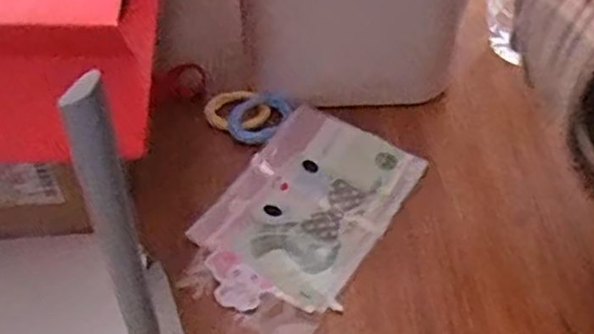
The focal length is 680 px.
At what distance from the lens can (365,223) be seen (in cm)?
40.6

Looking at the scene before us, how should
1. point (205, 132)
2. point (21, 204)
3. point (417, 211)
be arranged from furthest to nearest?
point (205, 132)
point (417, 211)
point (21, 204)

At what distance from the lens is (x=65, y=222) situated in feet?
1.225

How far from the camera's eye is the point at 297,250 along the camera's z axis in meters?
0.391

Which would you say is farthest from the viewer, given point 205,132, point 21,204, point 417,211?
point 205,132

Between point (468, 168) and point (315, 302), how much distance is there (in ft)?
0.445

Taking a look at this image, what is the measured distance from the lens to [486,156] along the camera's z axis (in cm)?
43.5

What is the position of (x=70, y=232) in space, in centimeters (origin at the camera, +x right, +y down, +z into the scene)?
(-12.8, 3.7, 37.9)

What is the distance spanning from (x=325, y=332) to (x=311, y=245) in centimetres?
5.5

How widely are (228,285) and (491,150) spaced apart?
190mm

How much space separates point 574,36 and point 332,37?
233 millimetres

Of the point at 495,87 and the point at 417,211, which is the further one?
the point at 495,87

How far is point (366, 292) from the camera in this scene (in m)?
0.374

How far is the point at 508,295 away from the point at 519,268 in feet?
0.067

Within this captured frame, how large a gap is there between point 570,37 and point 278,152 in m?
0.241

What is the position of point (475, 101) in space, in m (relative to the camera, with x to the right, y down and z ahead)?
(0.121, -0.044, 0.462)

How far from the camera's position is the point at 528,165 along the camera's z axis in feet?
1.406

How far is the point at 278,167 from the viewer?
43.0 cm

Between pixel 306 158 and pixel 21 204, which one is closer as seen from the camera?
pixel 21 204

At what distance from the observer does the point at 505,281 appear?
381 millimetres

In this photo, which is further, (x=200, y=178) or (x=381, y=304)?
(x=200, y=178)

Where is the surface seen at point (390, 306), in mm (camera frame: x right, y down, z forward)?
(51, 76, 371)

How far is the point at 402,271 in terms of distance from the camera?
385 millimetres
